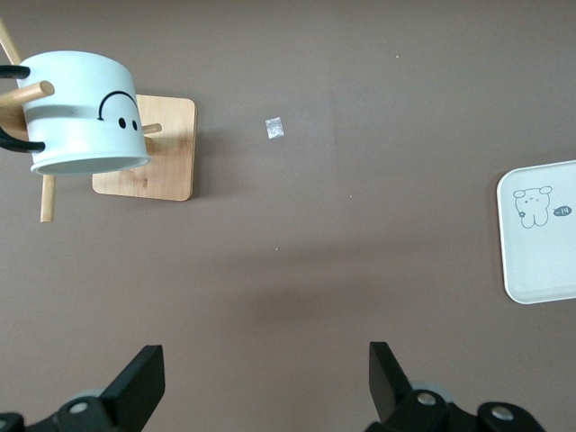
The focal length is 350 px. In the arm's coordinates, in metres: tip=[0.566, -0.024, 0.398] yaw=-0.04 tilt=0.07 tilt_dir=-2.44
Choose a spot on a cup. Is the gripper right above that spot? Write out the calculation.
Cup: pixel (82, 114)
Where the gripper would land: (296, 225)
Offset right in the picture ≈ -0.160 m
Offset up in the picture ≈ 0.133 m
Picture right, in the arm's axes = (cos(yaw), sin(yaw)) = (cos(-0.04), sin(-0.04)) = (0.999, -0.040)
Picture up, in the arm's axes = (-sin(yaw), cos(yaw)) = (0.040, 0.999)
Move = offset right × picture right + offset up × picture up = -0.160 × (0.999, -0.040) + 0.133 × (0.040, 0.999) = (-0.155, 0.139) m
Goal = tip + move = (0.566, -0.024) + (-0.155, 0.139) = (0.411, 0.115) m
Length of the move = √((-0.155)² + 0.139²) = 0.208 m
Lined up (within 0.02 m)? 0.208 ≥ 0.02, so no
